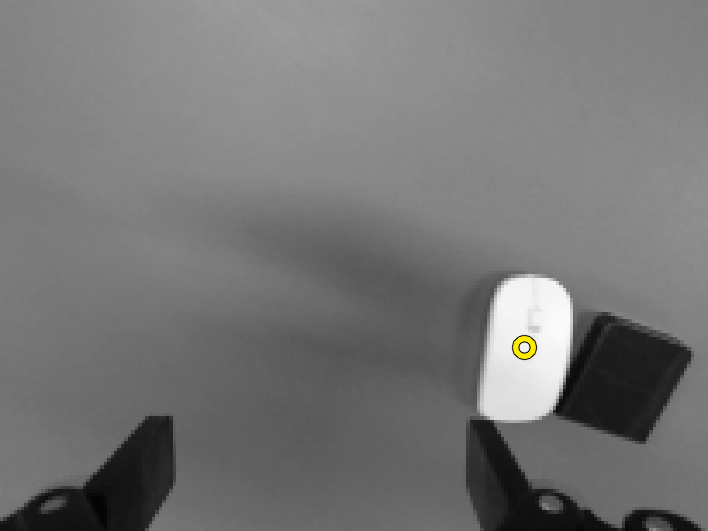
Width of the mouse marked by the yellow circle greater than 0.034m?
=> Yes.
